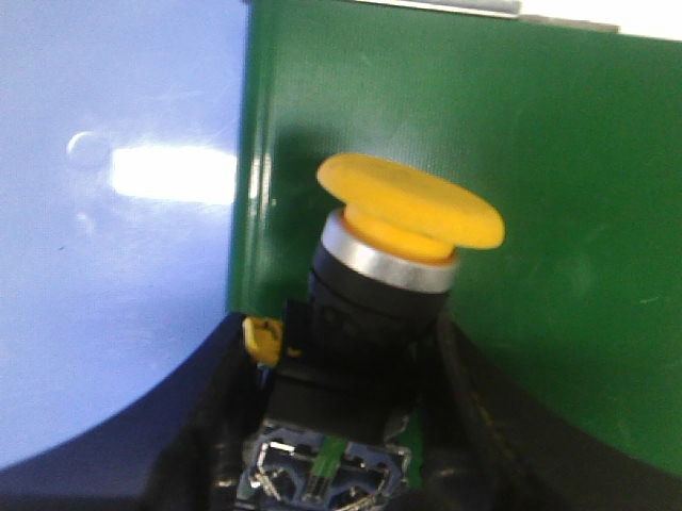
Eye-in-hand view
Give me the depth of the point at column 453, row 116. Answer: In this image, the depth of the point at column 453, row 116 is roughly 156 mm.
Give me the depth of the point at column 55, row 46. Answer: In this image, the depth of the point at column 55, row 46 is roughly 209 mm.
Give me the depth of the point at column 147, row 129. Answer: In this image, the depth of the point at column 147, row 129 is roughly 214 mm.
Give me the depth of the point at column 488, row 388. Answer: In this image, the depth of the point at column 488, row 388 is roughly 90 mm.
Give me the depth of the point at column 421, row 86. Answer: In this image, the depth of the point at column 421, row 86 is roughly 154 mm.
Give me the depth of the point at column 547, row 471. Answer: In this image, the depth of the point at column 547, row 471 is roughly 66 mm.
